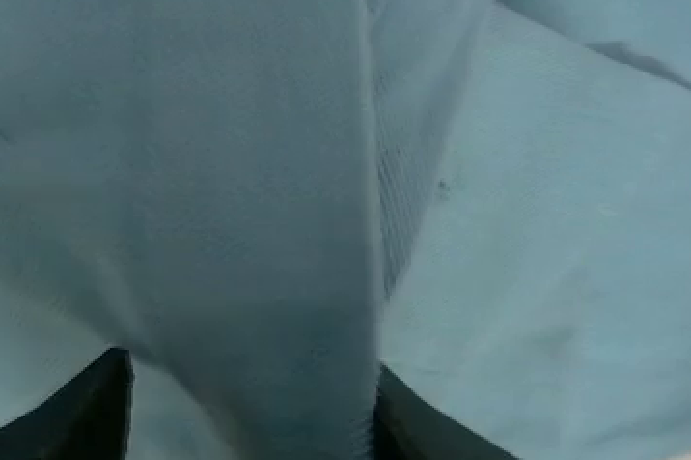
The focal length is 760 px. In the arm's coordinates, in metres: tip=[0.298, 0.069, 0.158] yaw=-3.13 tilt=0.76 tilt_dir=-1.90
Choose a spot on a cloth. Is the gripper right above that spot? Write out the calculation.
Cloth: at (130, 99)
Where the gripper would land: (116, 253)
Gap right in the image: about 0.002 m
Gap up in the image: about 0.055 m
Image right, in the arm's axes = (cos(yaw), sin(yaw)) = (cos(-3.13), sin(-3.13)) = (-1.000, -0.012)
Image up, in the arm's axes = (-sin(yaw), cos(yaw)) = (0.012, -1.000)
Move = gap right * image right + gap up * image up = 0.002 * (-1.000, -0.012) + 0.055 * (0.012, -1.000) = (-0.001, -0.055) m
New position = tip + move = (0.298, 0.069) + (-0.001, -0.055) = (0.297, 0.014) m
Length of the move = sqrt((-0.001)^2 + (-0.055)^2) = 0.055 m
Lined up (within 0.02 m)? 0.055 >= 0.02, so no
